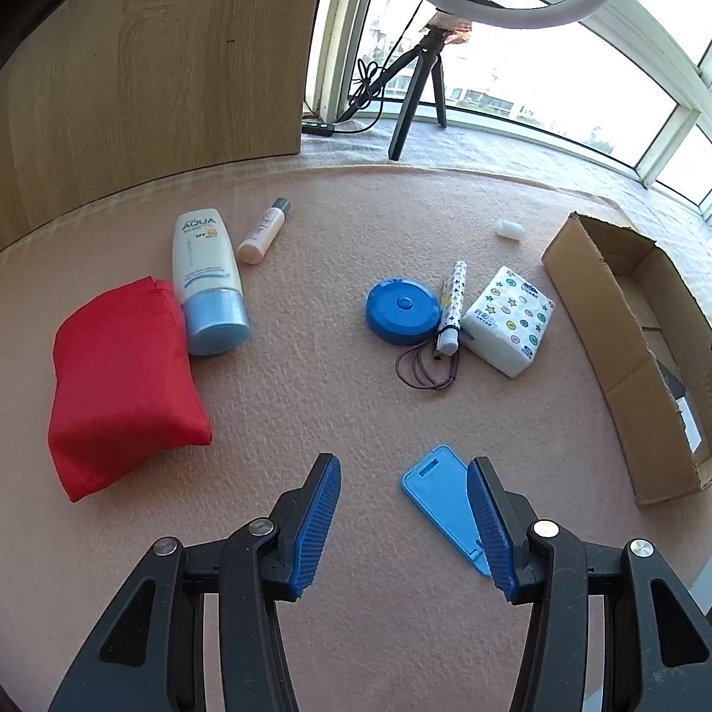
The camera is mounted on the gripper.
If sunlight bounced off a mirror at the red pouch and landed on the round blue disc, which way in the frame would the reflected light travel, left or right?
Answer:
right
Going straight to the red pouch from the round blue disc, does the wrist move toward the image's right or left side?
Answer:
left
In a depth map where nearer surfaces are rendered brighter, which of the red pouch or the round blue disc would appear brighter?
Answer:
the red pouch
